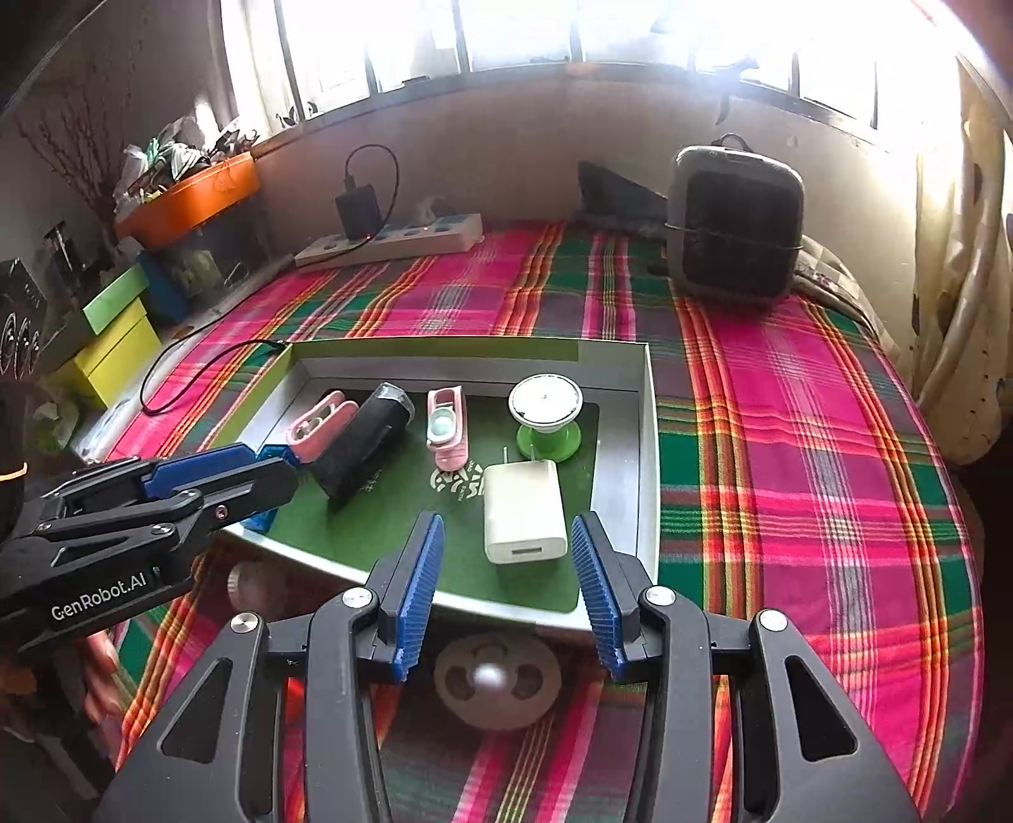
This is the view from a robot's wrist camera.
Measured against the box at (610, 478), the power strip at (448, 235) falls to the left in the image.
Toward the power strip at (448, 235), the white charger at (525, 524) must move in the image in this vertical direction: up.
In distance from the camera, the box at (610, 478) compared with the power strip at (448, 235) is closer.
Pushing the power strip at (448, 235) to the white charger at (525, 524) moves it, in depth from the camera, closer
